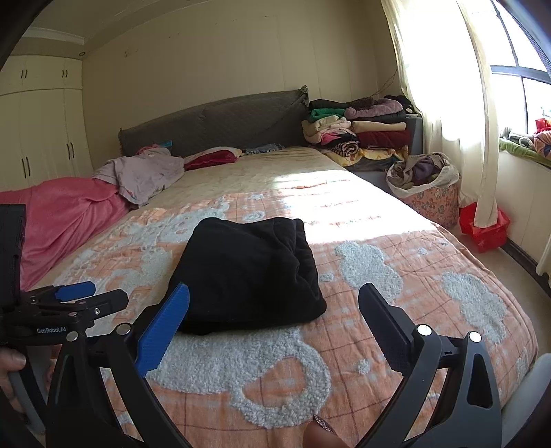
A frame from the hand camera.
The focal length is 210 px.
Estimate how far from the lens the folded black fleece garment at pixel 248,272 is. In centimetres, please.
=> 25.7
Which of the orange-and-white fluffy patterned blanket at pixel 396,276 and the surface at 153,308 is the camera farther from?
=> orange-and-white fluffy patterned blanket at pixel 396,276
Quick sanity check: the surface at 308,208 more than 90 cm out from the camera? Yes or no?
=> No
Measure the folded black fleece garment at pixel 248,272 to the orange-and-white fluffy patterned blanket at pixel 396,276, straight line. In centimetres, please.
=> 21.3
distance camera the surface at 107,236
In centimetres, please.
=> 54.8
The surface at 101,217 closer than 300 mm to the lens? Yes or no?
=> No
